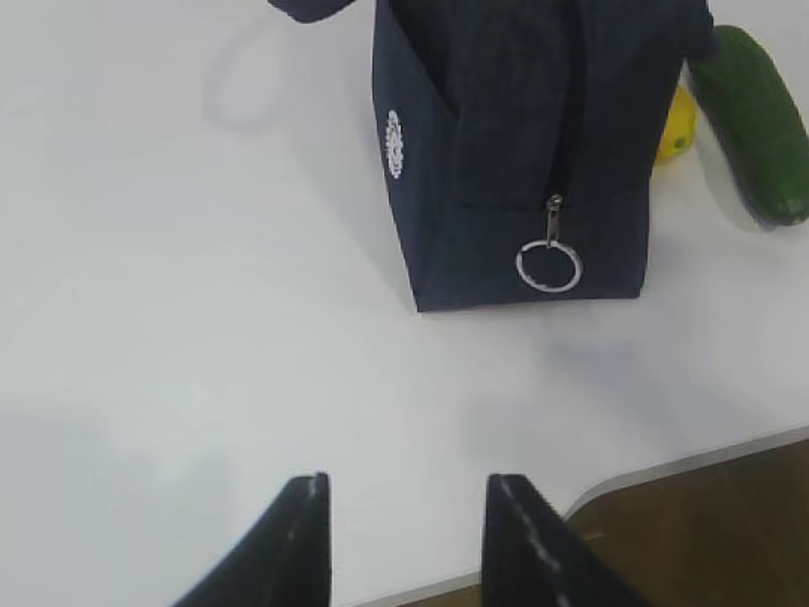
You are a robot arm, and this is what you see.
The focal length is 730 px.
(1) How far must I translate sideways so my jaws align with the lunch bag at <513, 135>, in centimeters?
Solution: right by 4.6 centimeters
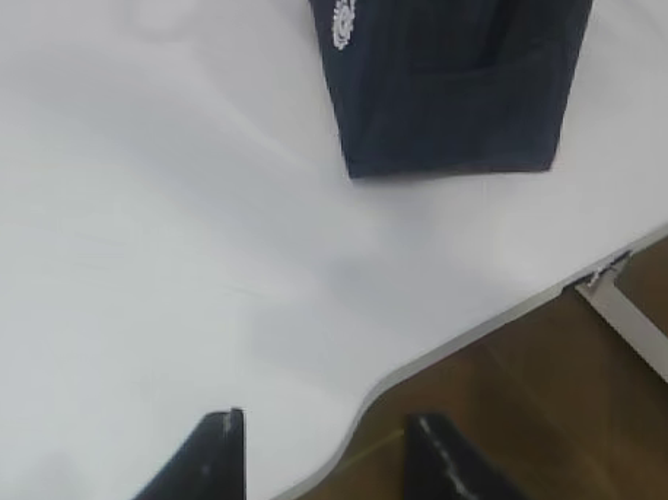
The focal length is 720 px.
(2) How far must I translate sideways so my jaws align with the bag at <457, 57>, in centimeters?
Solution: right by 6.8 centimeters
